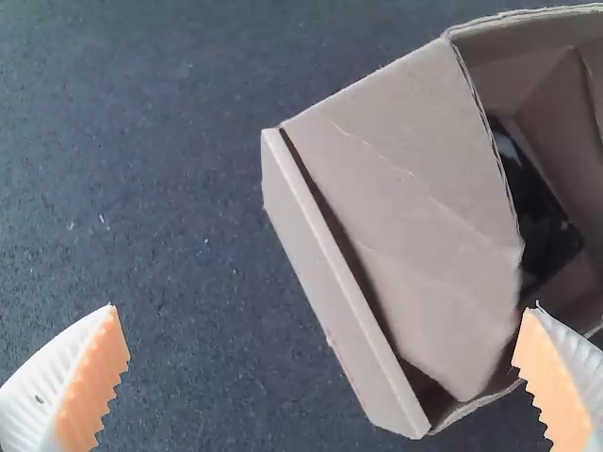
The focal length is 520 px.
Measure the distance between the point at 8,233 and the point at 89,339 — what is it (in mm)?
195

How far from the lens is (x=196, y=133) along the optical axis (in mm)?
283

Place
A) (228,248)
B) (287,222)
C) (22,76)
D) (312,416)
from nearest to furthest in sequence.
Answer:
(287,222) → (312,416) → (228,248) → (22,76)

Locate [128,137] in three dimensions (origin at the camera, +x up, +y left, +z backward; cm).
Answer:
(5.7, 11.4, -27.8)

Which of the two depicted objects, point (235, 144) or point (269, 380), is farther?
point (235, 144)

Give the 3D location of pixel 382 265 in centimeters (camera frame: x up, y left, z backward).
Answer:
(-1.0, -1.9, -17.1)

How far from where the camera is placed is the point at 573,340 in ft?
0.355

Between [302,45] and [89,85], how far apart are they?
140mm

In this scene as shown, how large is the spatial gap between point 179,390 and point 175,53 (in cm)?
20.3

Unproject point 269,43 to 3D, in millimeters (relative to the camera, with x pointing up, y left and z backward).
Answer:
(121, 35, -308)

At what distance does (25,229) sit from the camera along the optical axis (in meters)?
0.253

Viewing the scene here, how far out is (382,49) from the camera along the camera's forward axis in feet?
1.035

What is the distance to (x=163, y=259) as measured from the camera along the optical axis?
258 millimetres

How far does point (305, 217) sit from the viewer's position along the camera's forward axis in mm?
181

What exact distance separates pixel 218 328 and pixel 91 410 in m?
0.151

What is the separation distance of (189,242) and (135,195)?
42mm

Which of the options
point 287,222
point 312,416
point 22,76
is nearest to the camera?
point 287,222

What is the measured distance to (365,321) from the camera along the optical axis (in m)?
0.172

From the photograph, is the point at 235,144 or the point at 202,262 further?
the point at 235,144

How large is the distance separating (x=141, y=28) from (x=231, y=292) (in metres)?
0.190

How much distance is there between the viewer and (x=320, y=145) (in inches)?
6.97

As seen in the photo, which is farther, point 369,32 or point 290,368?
point 369,32

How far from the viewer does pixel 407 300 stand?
16.8cm
